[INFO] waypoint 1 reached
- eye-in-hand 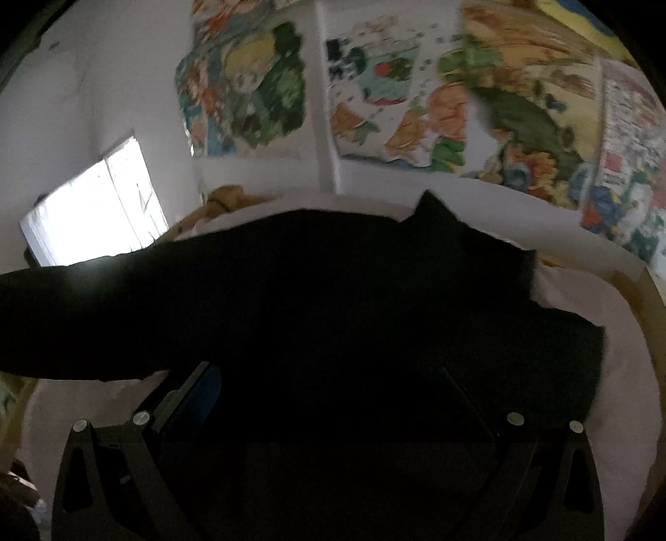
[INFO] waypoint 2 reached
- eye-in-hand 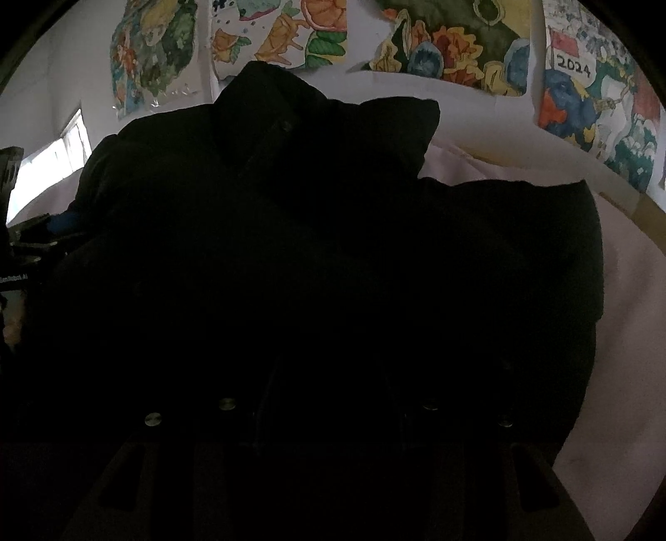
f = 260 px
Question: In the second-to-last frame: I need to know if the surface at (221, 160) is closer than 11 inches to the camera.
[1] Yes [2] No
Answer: [2] No

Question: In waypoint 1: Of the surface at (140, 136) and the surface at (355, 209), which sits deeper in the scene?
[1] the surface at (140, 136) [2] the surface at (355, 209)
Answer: [1] the surface at (140, 136)

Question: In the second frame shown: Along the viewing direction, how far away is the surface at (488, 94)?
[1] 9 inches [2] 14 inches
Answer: [1] 9 inches

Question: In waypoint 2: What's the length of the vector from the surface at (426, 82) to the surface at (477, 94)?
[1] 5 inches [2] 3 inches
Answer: [2] 3 inches

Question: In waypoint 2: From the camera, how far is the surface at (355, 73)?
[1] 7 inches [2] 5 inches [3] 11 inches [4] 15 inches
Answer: [3] 11 inches

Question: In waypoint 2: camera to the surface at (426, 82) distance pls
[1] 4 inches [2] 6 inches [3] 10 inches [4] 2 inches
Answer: [3] 10 inches

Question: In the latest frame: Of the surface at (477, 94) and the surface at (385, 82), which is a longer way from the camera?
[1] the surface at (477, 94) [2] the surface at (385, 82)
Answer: [2] the surface at (385, 82)

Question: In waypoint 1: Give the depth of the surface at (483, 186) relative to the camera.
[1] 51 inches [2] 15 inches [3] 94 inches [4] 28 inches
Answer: [2] 15 inches

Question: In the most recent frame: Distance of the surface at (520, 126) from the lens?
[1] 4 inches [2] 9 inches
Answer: [2] 9 inches

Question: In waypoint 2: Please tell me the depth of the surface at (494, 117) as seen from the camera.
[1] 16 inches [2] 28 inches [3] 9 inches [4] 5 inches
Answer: [3] 9 inches

